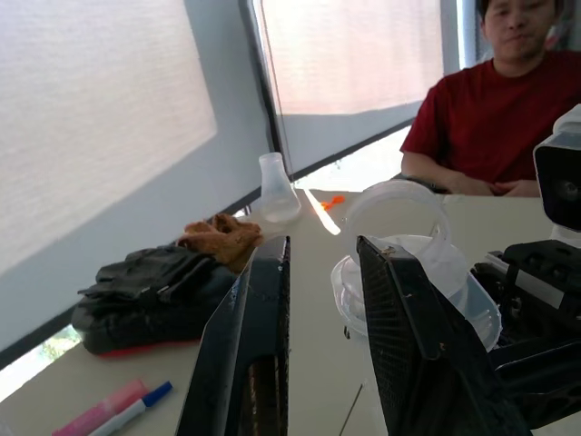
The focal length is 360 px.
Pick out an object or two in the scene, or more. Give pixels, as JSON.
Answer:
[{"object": "plunger ring", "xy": [394, 209]}]

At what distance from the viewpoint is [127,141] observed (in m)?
0.782

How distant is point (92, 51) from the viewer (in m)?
0.706

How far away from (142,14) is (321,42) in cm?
61.3

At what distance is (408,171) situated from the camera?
1.141 meters

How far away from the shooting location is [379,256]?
8.3 centimetres

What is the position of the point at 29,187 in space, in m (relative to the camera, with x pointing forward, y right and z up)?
(0.643, -0.467, 0.059)

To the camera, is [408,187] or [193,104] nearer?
[408,187]

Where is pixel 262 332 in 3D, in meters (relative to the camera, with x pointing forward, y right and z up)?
(0.063, -0.005, -0.020)

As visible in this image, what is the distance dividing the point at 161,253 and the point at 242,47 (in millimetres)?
730

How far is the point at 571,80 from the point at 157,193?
1049mm

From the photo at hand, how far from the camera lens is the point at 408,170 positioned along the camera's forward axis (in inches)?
44.87

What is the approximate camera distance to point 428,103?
106.5 cm

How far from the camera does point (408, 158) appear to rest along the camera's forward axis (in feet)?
3.725

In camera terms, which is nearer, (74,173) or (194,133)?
(74,173)

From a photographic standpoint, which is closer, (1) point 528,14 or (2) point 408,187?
(2) point 408,187

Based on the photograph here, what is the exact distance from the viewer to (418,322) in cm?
6.4

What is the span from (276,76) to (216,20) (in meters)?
0.243
